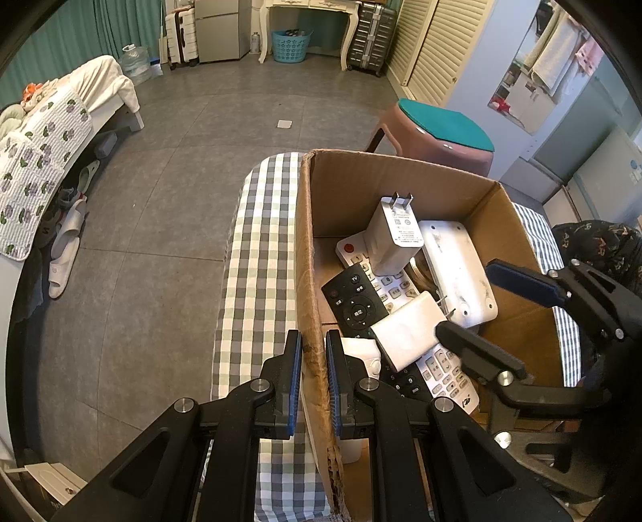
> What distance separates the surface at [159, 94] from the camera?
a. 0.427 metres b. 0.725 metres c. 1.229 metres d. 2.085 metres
c.
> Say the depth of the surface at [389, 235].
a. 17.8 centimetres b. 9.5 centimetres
a.
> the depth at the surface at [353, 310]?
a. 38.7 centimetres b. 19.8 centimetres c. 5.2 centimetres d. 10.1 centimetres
b.
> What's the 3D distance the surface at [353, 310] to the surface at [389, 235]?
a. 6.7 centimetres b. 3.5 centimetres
a.
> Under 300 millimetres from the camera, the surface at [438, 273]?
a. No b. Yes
b.
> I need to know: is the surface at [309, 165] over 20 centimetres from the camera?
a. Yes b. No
b.
